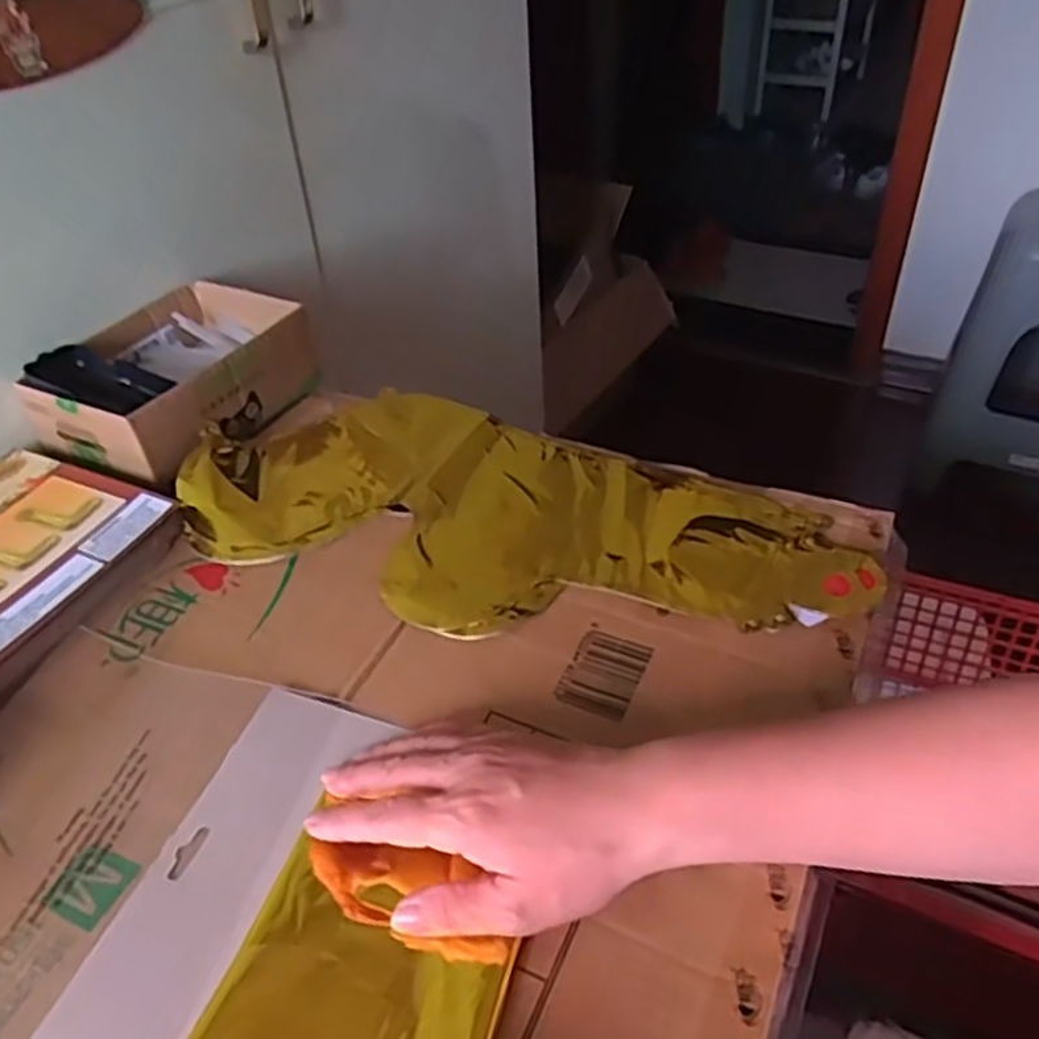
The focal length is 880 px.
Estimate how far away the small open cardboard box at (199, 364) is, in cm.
67.4
